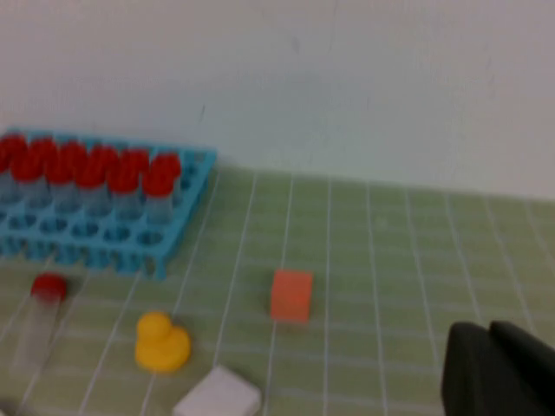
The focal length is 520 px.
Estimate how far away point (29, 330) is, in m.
0.487
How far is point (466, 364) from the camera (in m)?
0.096
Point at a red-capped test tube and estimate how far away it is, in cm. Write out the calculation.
Pixel: (48, 290)
Endpoints: (26, 317), (55, 324)
Apparent span = √((55 - 26)² + (324 - 317)²) = 30 px
Real span ≈ 3.0 cm
Depth = focal length × real span / apparent span = 520 × 3.0 / 30 = 52.0 cm
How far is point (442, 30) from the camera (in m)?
0.558
